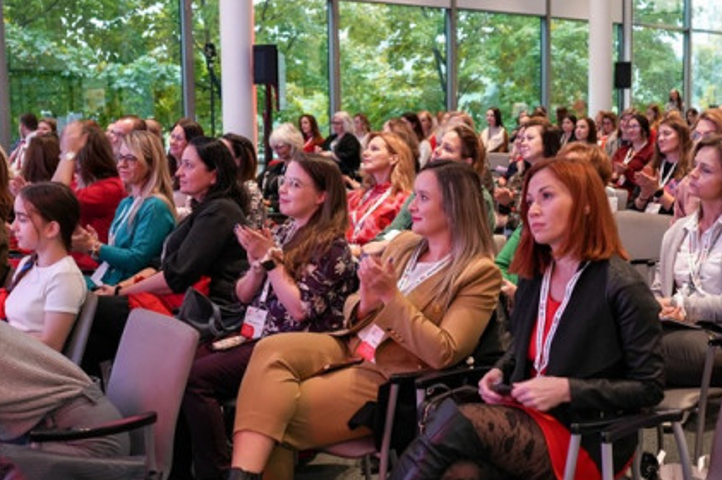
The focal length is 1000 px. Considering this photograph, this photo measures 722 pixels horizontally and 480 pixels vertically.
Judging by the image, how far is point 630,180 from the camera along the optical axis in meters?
7.84

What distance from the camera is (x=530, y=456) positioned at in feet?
8.12

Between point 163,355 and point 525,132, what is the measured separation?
332 centimetres

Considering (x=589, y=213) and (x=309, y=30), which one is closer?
(x=589, y=213)

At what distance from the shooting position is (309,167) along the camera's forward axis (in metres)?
3.64

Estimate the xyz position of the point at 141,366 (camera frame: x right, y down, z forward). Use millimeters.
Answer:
(-634, 365, 2923)

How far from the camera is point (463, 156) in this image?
208 inches

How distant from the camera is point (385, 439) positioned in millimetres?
2960

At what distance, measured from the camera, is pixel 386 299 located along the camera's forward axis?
116 inches

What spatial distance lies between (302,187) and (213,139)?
83 centimetres

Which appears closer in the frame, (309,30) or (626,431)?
(626,431)

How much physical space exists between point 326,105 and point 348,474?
32.4ft

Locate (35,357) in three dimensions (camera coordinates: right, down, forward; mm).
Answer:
(-854, 309, 2665)

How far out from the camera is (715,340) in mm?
3092

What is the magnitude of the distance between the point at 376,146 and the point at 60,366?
2.94 m

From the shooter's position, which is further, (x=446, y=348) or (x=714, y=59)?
(x=714, y=59)

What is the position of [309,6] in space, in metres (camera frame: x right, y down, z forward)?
(-0.66, -3.03, 13.09)

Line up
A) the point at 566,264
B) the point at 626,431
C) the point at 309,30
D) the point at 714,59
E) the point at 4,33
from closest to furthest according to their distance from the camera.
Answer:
the point at 626,431 → the point at 566,264 → the point at 4,33 → the point at 309,30 → the point at 714,59

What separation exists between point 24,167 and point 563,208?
13.0 ft

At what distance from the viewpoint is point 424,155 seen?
9.83 m

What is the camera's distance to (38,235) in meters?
3.35

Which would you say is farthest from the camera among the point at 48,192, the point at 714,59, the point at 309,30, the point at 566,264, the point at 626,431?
the point at 714,59

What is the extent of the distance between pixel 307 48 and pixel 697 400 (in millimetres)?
10552
